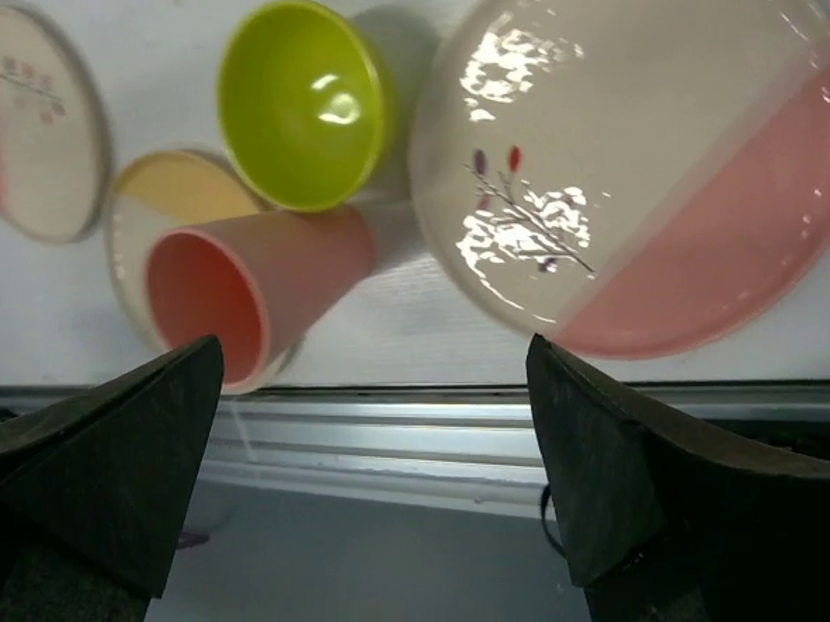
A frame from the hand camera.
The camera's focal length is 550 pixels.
**Question:** If the pink cup were shoved to the left across the picture, would it head toward the edge or the middle?
**Answer:** The edge.

**Question:** If someone blew on the pink cup from the side facing the middle of the photo, which way would it drift in the image, left or right?
**Answer:** Left.

